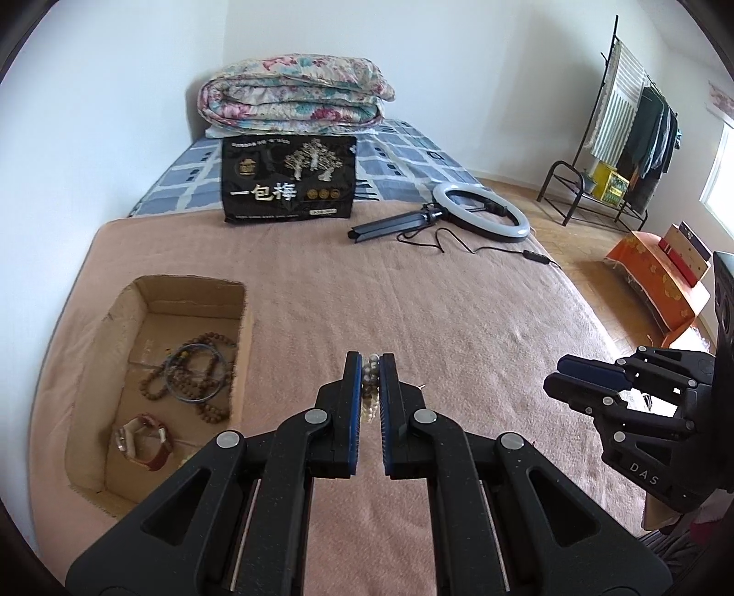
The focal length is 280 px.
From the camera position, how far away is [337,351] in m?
0.314

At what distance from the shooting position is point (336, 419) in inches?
3.15

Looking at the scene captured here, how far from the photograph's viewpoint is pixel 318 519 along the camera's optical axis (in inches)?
7.24

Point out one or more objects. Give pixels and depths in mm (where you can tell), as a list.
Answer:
- glossy black printed bag [289,183]: 443 mm
- thin dark bangle [195,373]
- white ring light [481,208]
- open cardboard box [242,330]: 241 mm
- wristwatch [142,435]
- folded floral quilt [293,96]: 830 mm

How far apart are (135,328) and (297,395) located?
0.223m

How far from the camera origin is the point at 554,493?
4.5 cm

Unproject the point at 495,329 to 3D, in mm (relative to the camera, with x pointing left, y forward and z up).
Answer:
(-182, 372, -57)

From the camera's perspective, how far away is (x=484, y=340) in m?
0.354

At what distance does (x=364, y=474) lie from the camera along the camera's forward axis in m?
0.221

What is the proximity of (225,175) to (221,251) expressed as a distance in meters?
0.126

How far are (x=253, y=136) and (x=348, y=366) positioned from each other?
0.432m

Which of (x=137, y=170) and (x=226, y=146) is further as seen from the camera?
(x=137, y=170)

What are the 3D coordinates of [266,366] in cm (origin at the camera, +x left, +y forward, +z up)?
(11.0, 28.6, -8.3)

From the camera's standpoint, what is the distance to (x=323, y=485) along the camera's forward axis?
0.681 feet

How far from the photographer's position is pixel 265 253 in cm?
41.3

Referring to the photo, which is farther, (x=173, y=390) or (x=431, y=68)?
(x=431, y=68)

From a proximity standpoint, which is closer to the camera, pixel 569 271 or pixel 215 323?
pixel 215 323

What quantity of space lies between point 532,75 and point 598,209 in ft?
4.907
